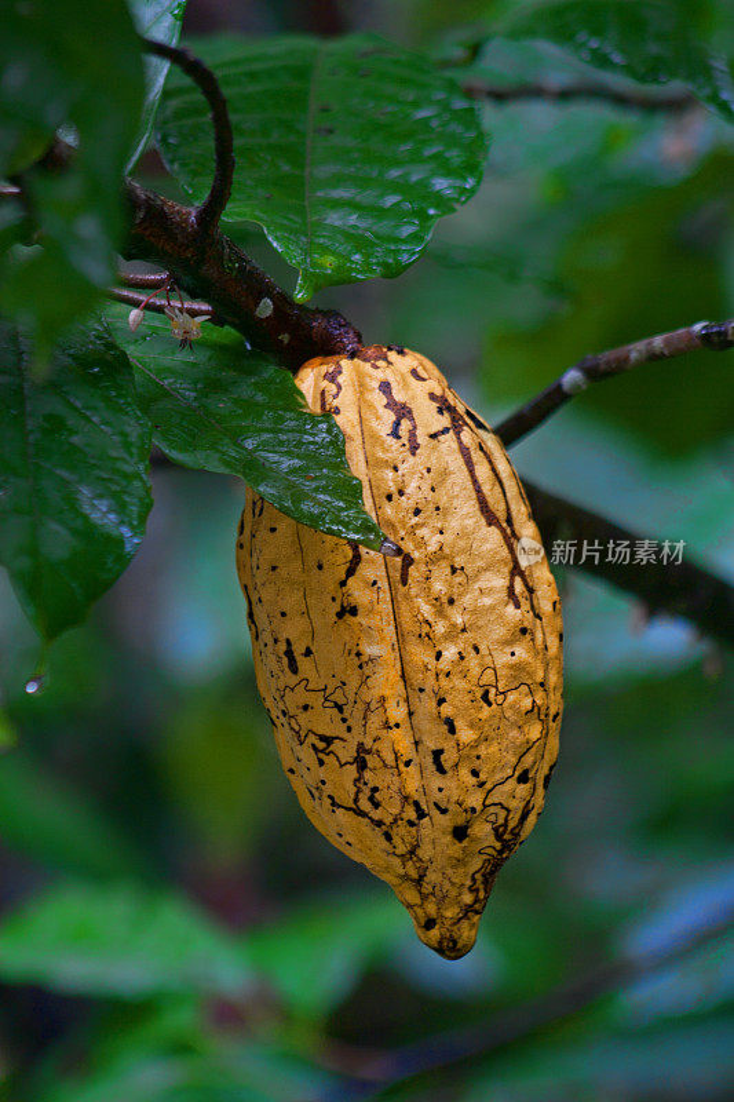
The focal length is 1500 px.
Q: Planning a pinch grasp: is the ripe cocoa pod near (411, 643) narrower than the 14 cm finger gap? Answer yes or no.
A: Yes
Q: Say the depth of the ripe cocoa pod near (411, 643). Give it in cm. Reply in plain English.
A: It's 39.6 cm away.
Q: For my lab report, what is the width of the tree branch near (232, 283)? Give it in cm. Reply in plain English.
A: Around 1.7 cm, I'd say.
